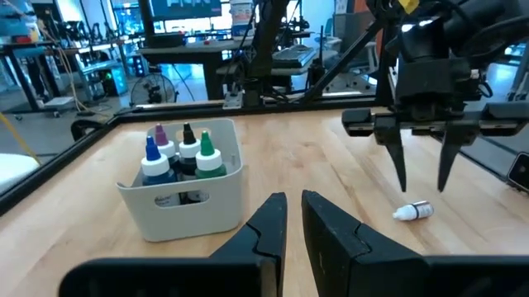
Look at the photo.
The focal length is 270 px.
How much must you move, and which ways, to put your fingers on the small bottle at <416, 210>?

0.167 m to the right, 0.120 m down, 0.178 m forward

By how much, and which way, is the ribbed white cap at <208, 162> off to the side of the gripper?

0.071 m to the left

how far ahead along the gripper direction is the ribbed white cap at <208, 162>

0.163 m

